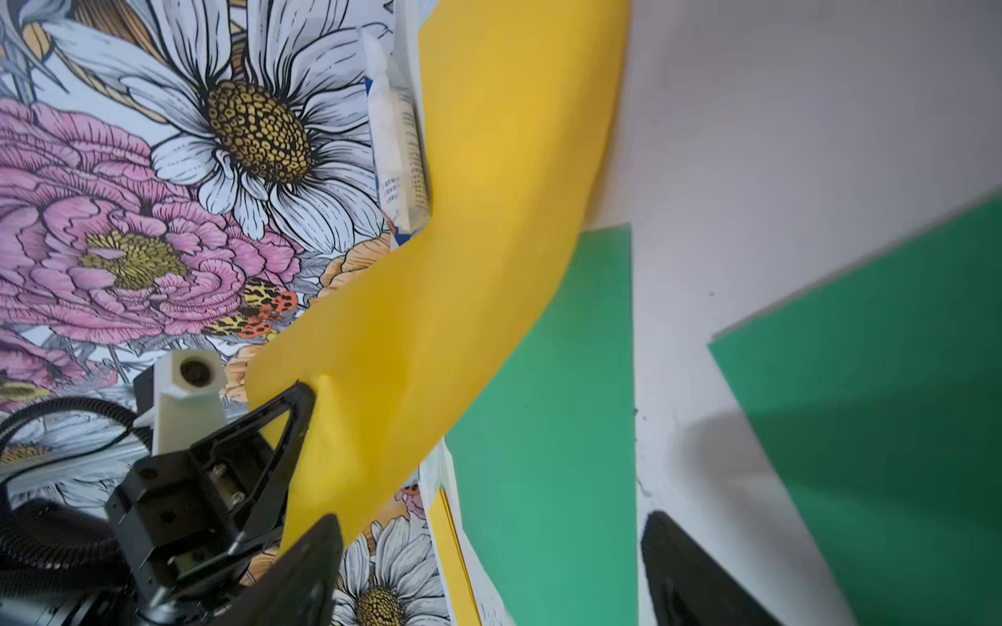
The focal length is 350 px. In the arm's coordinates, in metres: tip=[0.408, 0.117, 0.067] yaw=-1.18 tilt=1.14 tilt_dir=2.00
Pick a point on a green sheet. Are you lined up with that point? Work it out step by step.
Green sheet: at (540, 442)
Going straight down, the gripper lands at: (662, 451)
Offset right in the picture ≈ -0.067 m
Offset up in the picture ≈ -0.058 m, after correcting for the viewing angle (in raw pixels, the point is above the landing spot)
Picture right, in the arm's axes = (cos(yaw), sin(yaw)) = (cos(-1.18), sin(-1.18)) = (0.381, -0.925)
Picture up, in the arm's axes = (-sin(yaw), cos(yaw)) = (0.925, 0.381)
Move = offset right * picture right + offset up * picture up = -0.067 * (0.381, -0.925) + (-0.058) * (0.925, 0.381) = (-0.079, 0.040) m
Goal = tip + move = (0.408, 0.117) + (-0.079, 0.040) = (0.329, 0.157) m
Length of the move = sqrt((-0.079)^2 + 0.040^2) = 0.089 m
Lined up (within 0.02 m)? 0.089 >= 0.02, so no
